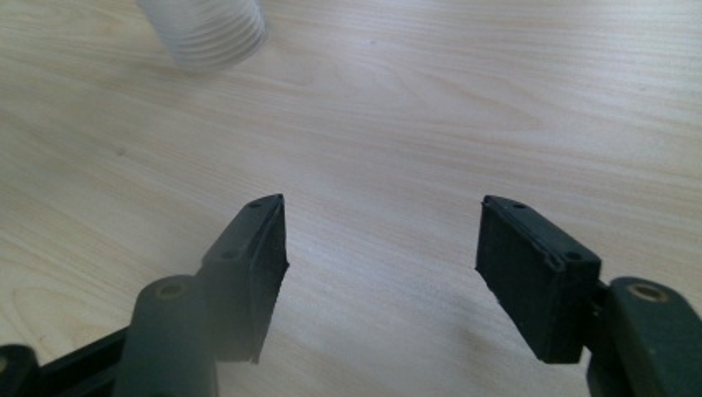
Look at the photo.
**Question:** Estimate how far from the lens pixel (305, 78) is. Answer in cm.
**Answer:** Roughly 21.3 cm.

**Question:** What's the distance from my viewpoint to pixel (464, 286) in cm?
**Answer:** Roughly 13.2 cm from the viewpoint.

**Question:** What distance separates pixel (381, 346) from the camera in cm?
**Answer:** It's roughly 12.5 cm from the lens.

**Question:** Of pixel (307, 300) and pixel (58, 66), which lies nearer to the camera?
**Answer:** Pixel (307, 300) is in front.

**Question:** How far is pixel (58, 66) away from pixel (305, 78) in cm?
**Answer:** ~20.0 cm

